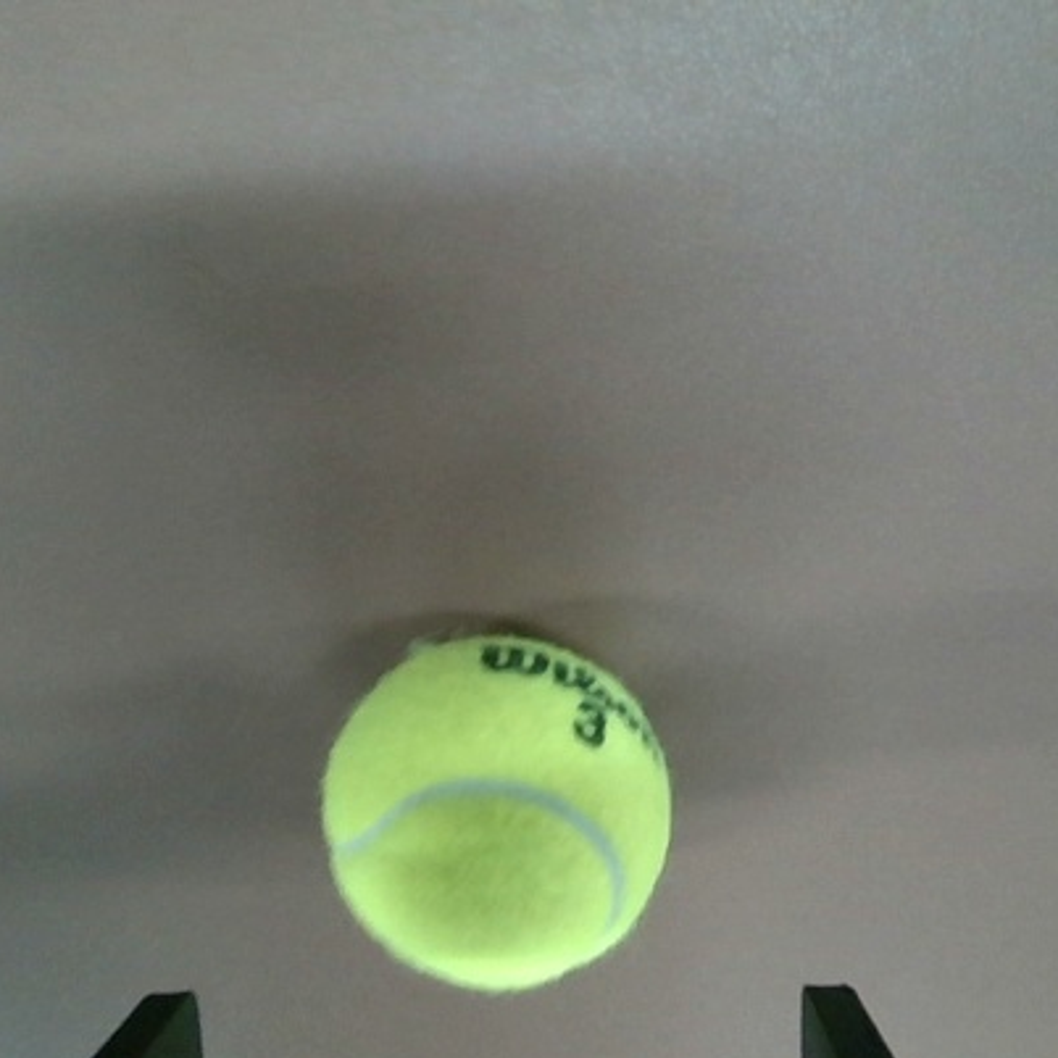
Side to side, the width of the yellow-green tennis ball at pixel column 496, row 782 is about 6.5 cm.
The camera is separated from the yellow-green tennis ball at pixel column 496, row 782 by 17.9 cm.
